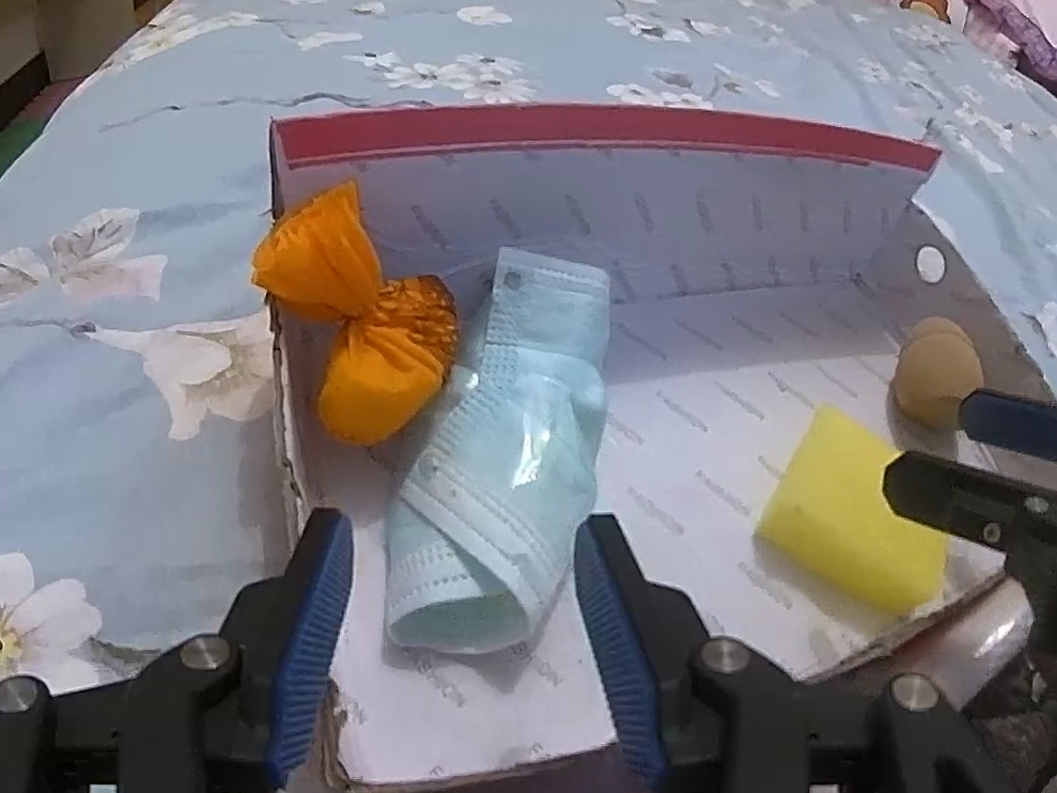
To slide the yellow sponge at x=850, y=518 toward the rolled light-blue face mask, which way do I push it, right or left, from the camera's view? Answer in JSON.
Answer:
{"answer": "left"}
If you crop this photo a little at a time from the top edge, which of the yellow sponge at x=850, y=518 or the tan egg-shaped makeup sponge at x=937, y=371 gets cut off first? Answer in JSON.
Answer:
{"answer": "the tan egg-shaped makeup sponge"}
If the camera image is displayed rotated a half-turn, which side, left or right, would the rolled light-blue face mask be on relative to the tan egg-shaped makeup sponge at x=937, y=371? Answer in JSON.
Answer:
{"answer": "right"}
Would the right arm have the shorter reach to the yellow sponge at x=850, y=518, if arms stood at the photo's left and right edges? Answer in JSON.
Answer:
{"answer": "yes"}
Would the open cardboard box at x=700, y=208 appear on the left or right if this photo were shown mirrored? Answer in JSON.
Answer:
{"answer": "left"}
